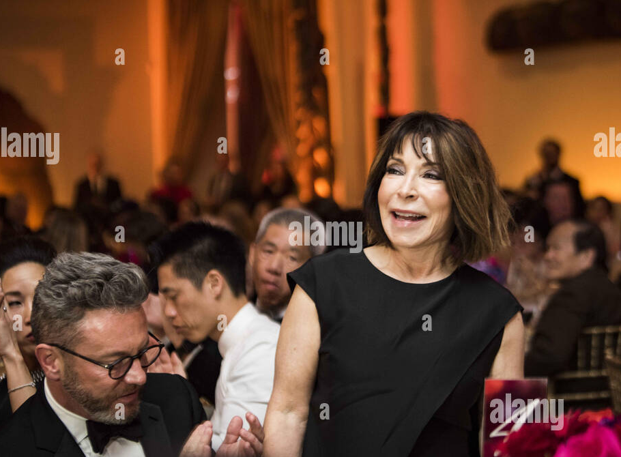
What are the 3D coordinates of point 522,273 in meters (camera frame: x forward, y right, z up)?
(5.90, 1.35, -0.29)

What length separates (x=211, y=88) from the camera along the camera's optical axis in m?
13.4

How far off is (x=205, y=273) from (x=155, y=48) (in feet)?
36.1

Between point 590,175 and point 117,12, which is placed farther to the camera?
point 117,12

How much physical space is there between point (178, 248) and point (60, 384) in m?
1.21

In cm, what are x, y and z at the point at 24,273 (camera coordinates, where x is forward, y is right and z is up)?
(287, -88, -14)

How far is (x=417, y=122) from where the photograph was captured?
2035mm

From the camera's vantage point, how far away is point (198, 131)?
43.8 ft

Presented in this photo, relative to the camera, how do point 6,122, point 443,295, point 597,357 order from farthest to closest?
point 6,122 → point 597,357 → point 443,295

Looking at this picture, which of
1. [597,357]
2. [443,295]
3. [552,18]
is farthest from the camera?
[552,18]

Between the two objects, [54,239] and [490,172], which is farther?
[54,239]

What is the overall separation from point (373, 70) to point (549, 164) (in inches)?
118

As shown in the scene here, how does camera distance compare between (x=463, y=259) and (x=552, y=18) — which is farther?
(x=552, y=18)

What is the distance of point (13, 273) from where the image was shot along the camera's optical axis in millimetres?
2873

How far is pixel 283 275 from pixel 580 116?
6.75 metres

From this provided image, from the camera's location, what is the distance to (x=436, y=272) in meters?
2.09

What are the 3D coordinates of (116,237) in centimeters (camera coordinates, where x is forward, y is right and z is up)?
(542, -113, -5)

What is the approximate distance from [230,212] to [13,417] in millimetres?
4225

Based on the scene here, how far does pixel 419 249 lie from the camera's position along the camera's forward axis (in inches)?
80.7

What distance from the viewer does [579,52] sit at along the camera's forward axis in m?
9.48

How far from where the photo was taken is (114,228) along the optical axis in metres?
5.68

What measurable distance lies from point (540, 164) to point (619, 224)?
47.9 inches

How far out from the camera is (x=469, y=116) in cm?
1054
